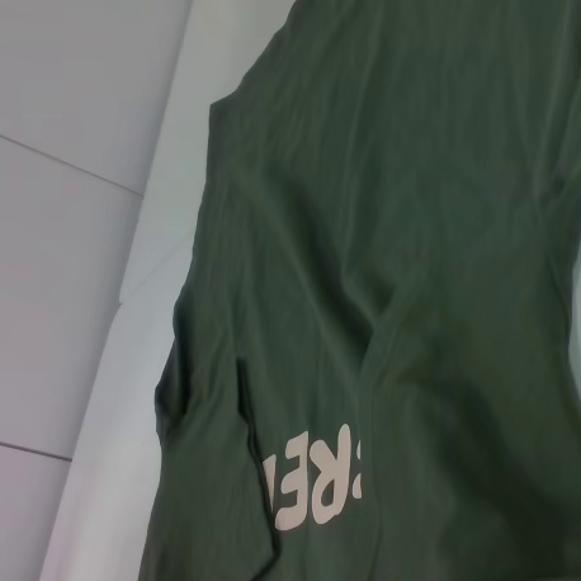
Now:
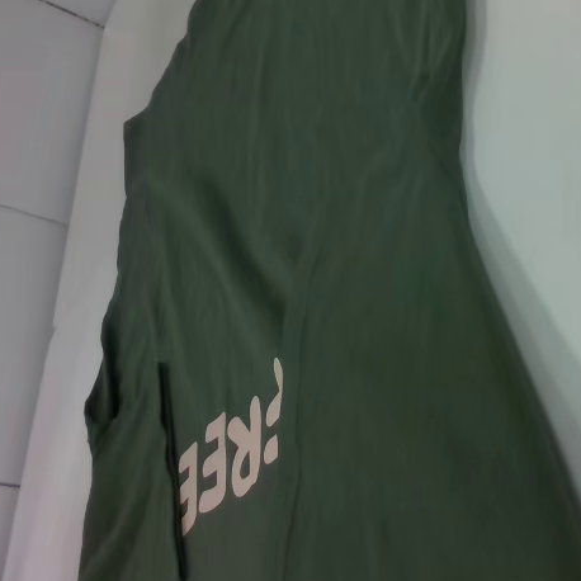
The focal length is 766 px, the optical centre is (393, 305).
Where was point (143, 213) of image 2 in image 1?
[226, 208]
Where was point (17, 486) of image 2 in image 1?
[68, 460]
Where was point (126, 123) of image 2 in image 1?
[212, 105]
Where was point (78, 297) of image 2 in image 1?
[147, 274]
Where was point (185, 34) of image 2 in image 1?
[284, 25]
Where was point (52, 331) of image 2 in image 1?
[117, 300]
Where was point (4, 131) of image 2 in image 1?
[85, 90]
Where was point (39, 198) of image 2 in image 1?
[115, 163]
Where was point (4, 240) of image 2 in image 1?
[77, 203]
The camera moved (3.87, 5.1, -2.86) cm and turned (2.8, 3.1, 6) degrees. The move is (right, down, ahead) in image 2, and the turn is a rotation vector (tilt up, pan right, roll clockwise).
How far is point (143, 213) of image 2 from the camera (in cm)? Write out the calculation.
In image 1: (226, 208)
Lens distortion: small
With the camera's turn undone = (226, 208) rotated by (-2.8, -3.1, -6) degrees = (176, 265)
Parallax in y = 265 - 213 = 52 px
Pixels from centre = 265 - 305 = -40 px
Depth = (focal length × move down - pixels from centre × move ahead) / parallax = (766 × 5.1 - (-40) × (-2.86)) / 52 = (3906.6 - 114.4) / 52 = 3792.2 / 52 = 72.9 cm
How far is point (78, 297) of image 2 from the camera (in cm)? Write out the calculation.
In image 1: (147, 274)
Lens distortion: small
With the camera's turn undone = (147, 274) rotated by (-2.8, -3.1, -6) degrees = (101, 340)
Parallax in y = 340 - 297 = 43 px
Pixels from centre = 340 - 305 = 35 px
Depth = (focal length × move down - pixels from centre × move ahead) / parallax = (766 × 5.1 - 35 × (-2.86)) / 43 = (3906.6 - (-100.1)) / 43 = 4006.7 / 43 = 93.2 cm
